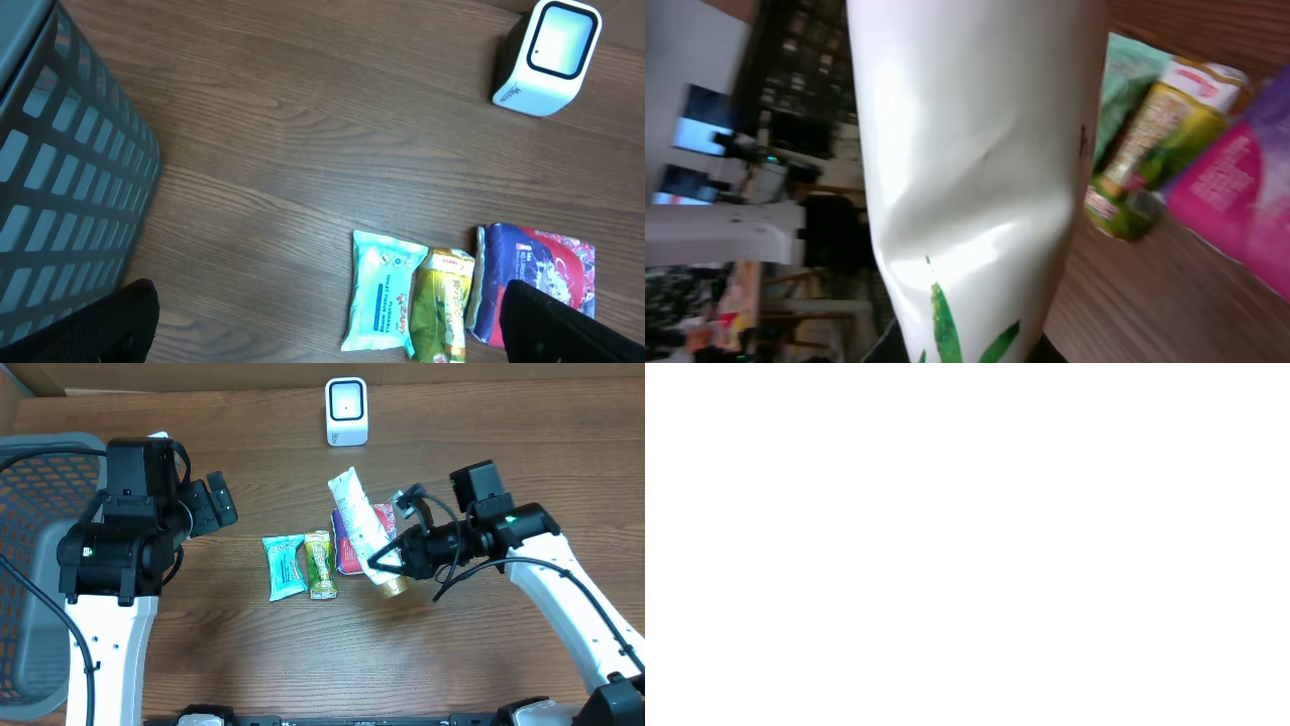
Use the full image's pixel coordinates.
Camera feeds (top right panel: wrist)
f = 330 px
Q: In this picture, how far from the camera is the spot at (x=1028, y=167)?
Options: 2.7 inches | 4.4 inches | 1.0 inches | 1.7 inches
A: 2.7 inches
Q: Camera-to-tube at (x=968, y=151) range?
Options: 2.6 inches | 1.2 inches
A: 2.6 inches
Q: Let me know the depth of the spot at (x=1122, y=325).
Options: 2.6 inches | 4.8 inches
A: 2.6 inches
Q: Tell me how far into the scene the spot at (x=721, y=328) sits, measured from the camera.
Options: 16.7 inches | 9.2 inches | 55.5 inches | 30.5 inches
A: 55.5 inches
